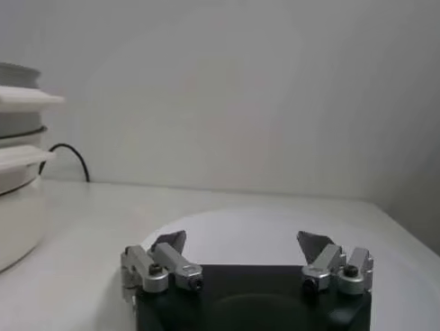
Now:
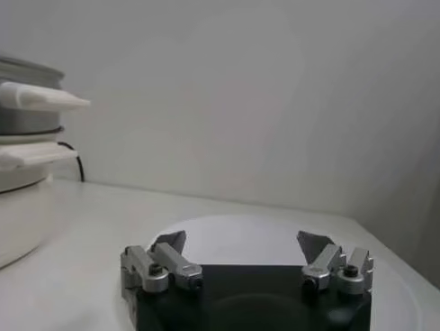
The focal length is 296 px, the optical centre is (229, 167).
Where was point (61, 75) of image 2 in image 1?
[36, 72]
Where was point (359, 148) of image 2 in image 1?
[376, 126]
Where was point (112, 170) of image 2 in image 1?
[115, 167]
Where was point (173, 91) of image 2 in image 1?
[170, 81]
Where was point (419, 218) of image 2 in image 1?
out of view
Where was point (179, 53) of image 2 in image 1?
[173, 40]
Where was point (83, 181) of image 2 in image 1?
[87, 181]
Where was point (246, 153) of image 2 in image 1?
[251, 141]
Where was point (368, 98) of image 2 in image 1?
[383, 70]
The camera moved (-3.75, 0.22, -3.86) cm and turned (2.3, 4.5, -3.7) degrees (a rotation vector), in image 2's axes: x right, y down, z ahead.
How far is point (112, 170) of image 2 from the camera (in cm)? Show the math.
In image 1: (115, 167)
Lens distortion: small
With the camera's turn undone = (115, 167) rotated by (-2.3, -4.5, 3.7) degrees = (87, 171)
Shift in x = 87 - 112 = -25 px
Pixels from centre = 87 - 229 = -142 px
Depth = (focal length * move right - pixels from centre * move ahead) / shift = (296 * (-3.75) - (-142) * (-3.86)) / (-25) = (-1110 - 548.12) / (-25) = -1658.12 / (-25) = 66.3 cm
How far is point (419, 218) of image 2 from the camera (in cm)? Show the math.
In image 1: out of view, so can't triangulate
Depth by eye ~ 70.5 cm
